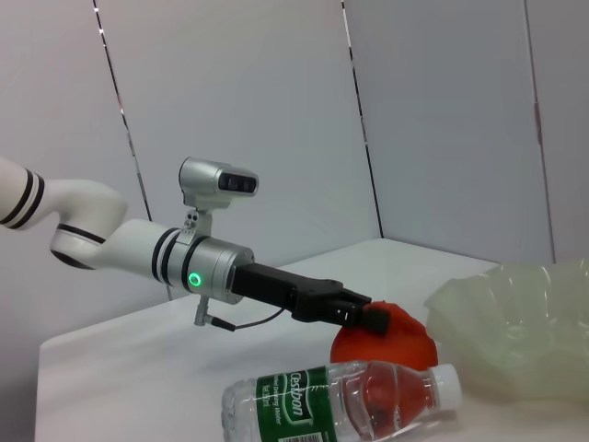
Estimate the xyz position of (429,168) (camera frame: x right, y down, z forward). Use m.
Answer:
(0.198, -0.084, 0.861)

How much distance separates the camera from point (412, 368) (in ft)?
1.454

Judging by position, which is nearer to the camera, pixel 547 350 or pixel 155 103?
pixel 547 350

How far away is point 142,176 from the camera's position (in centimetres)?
87.6

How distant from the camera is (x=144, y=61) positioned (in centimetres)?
84.6

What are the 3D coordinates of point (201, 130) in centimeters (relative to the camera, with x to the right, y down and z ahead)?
(-16.0, -14.8, 89.6)

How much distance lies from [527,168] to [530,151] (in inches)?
0.85

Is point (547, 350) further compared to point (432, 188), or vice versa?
point (432, 188)

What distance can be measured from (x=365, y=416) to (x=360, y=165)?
683 millimetres

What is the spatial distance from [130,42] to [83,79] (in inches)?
3.46

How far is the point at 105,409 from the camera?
56.6cm

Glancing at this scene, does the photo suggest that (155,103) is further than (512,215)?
Yes

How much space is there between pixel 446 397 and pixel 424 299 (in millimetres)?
301

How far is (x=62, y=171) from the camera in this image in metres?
0.829

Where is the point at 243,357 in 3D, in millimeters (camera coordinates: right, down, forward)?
(-64, 152, 626)

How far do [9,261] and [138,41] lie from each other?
0.369m

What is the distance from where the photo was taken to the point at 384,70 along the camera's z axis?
0.896 meters

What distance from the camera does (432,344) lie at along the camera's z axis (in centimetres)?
47.9

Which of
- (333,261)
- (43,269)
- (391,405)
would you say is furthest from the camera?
(333,261)

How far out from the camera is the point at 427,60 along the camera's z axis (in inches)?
31.20

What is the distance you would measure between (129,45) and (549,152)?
600 millimetres

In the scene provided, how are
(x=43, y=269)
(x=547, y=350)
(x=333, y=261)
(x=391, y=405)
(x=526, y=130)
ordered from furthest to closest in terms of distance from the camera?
1. (x=333, y=261)
2. (x=43, y=269)
3. (x=526, y=130)
4. (x=547, y=350)
5. (x=391, y=405)

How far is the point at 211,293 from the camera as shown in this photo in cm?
53.3
